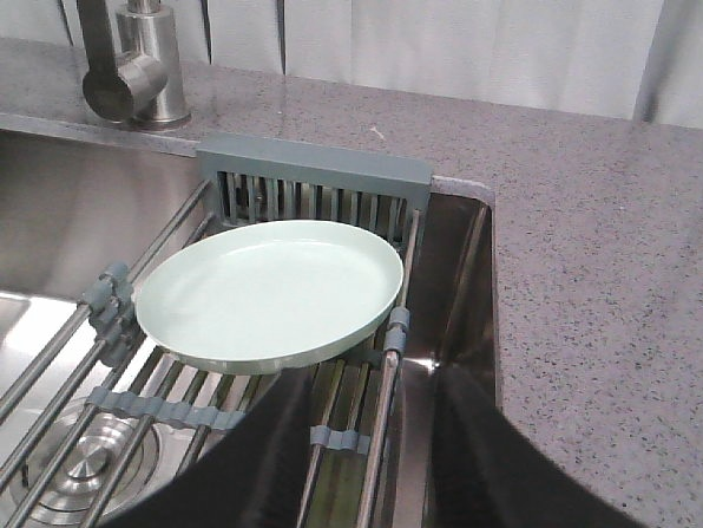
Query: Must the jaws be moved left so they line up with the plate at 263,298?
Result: Yes.
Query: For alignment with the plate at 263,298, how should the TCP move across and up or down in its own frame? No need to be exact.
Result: 8 cm left, then 10 cm down.
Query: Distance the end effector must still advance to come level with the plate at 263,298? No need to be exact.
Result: Around 29 cm.
